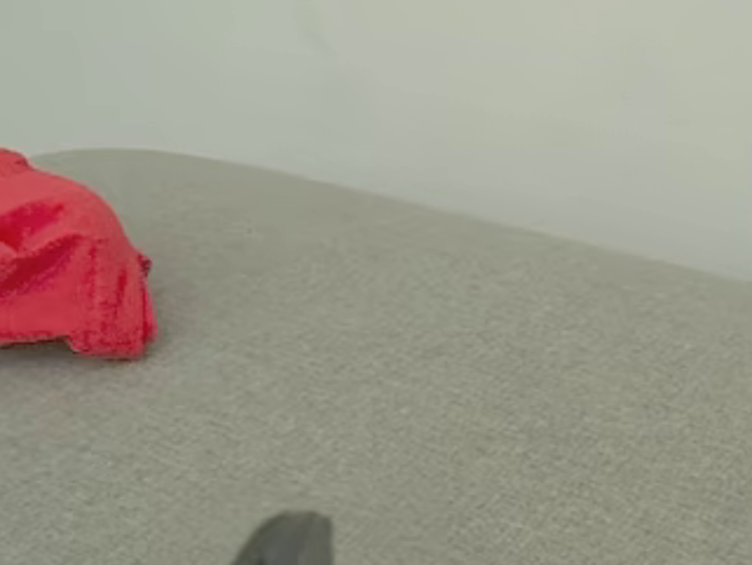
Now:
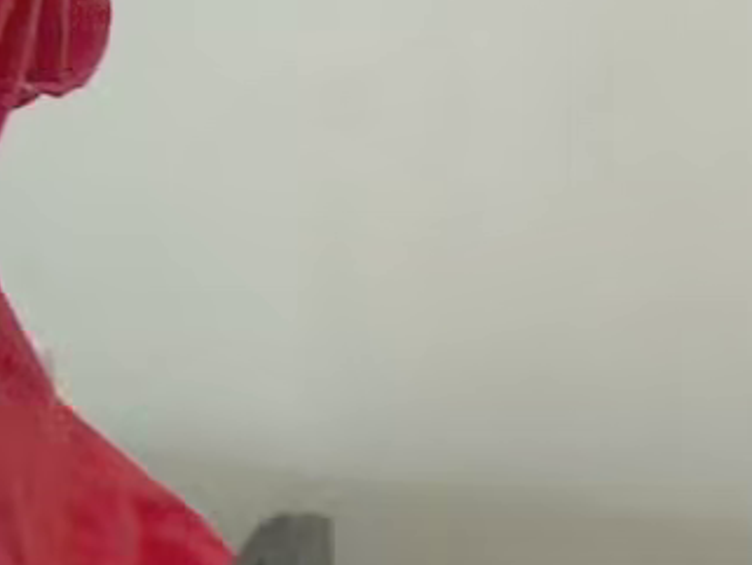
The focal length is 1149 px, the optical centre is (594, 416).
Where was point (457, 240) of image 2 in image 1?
out of view
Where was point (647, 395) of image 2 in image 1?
out of view
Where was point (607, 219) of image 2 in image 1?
out of view
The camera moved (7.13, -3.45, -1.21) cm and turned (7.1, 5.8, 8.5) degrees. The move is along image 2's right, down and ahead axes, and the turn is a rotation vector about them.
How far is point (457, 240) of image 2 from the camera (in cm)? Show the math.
In image 1: out of view, so can't triangulate
Depth ≈ 58.1 cm
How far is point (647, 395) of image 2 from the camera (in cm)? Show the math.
In image 1: out of view, so can't triangulate
Depth ≈ 58.6 cm
